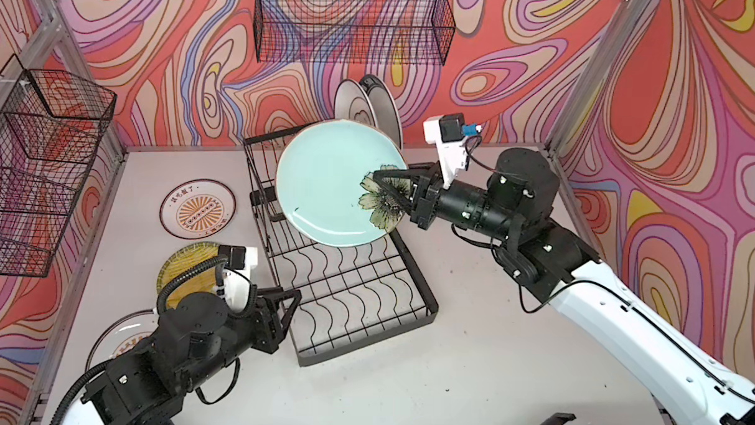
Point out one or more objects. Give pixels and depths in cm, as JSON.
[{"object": "small orange sunburst plate", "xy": [194, 209], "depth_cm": 109.8}]
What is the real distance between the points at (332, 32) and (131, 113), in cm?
56.3
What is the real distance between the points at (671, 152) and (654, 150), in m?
0.043
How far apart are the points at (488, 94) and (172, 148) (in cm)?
85.4
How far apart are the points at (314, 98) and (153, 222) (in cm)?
50.1
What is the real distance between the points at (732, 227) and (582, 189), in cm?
43.7
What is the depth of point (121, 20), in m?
0.986
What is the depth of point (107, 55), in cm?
104.6
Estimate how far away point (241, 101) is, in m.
1.159
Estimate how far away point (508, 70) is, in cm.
110.4
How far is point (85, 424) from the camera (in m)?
0.475
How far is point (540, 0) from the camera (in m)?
0.965
